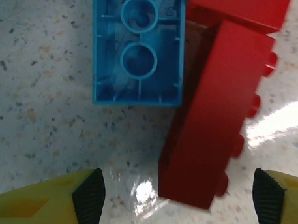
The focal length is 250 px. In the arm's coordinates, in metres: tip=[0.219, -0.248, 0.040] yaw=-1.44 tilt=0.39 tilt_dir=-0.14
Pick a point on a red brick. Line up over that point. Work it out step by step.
Red brick: pixel (218, 123)
Where the gripper would land: (178, 183)
Gap right in the image ≈ 0.012 m
Gap up in the image ≈ 0.024 m
Image right, in the arm's axes = (cos(yaw), sin(yaw)) = (cos(-1.44), sin(-1.44)) = (0.130, -0.991)
Image up, in the arm's axes = (-sin(yaw), cos(yaw)) = (0.991, 0.130)
Move = gap right × image right + gap up × image up = 0.012 × (0.130, -0.991) + 0.024 × (0.991, 0.130) = (0.025, -0.009) m
Goal = tip + move = (0.219, -0.248) + (0.025, -0.009) = (0.244, -0.257) m
Length of the move = √(0.025² + (-0.009)²) = 0.027 m
Lined up before the move (within 0.02 m)? 0.027 ≥ 0.02, so no
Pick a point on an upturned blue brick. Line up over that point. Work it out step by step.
Upturned blue brick: pixel (137, 19)
Where the gripper would land: (178, 183)
Gap right in the image ≈ -0.014 m
Gap up in the image ≈ 0.059 m
Image right, in the arm's axes = (cos(yaw), sin(yaw)) = (cos(-1.44), sin(-1.44)) = (0.130, -0.991)
Image up, in the arm's axes = (-sin(yaw), cos(yaw)) = (0.991, 0.130)
Move = gap right × image right + gap up × image up = -0.014 × (0.130, -0.991) + 0.059 × (0.991, 0.130) = (0.057, 0.022) m
Goal = tip + move = (0.219, -0.248) + (0.057, 0.022) = (0.276, -0.226) m
Length of the move = √(0.057² + 0.022²) = 0.061 m
Lined up before the move (within 0.02 m)? 0.061 ≥ 0.02, so no
